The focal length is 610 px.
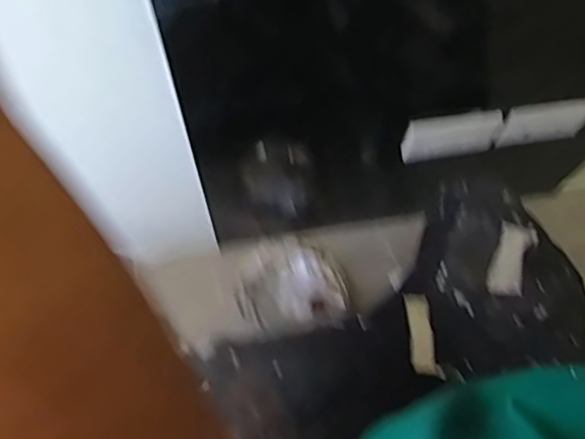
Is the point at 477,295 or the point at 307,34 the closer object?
the point at 477,295

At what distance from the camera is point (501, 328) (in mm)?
716

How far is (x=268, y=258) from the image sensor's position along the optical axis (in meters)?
1.000

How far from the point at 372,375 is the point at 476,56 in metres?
0.497

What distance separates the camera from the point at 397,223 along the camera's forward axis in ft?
3.365

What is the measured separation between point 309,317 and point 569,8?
23.30 inches

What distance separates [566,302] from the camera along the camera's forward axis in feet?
2.405

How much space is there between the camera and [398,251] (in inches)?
40.54

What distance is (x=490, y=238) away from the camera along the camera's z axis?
2.460 feet

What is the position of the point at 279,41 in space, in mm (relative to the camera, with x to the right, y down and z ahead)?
(-21, -281, 958)

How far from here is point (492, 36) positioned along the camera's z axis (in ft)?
2.871

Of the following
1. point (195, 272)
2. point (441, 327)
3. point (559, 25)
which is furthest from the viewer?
point (195, 272)

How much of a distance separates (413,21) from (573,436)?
0.722 metres

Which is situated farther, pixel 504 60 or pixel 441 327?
pixel 504 60

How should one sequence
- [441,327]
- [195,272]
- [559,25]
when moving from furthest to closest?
[195,272], [559,25], [441,327]

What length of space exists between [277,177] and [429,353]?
1.423 feet

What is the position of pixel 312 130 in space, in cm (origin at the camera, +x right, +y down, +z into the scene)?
(3.3, -14.7, 100.7)

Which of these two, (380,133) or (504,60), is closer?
(504,60)

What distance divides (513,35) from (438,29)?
0.106 metres

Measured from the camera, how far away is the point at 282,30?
3.115 feet

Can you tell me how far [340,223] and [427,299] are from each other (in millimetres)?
324

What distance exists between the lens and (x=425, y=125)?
78.5cm

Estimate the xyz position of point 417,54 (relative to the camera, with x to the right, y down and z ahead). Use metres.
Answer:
(0.191, -0.251, 0.924)
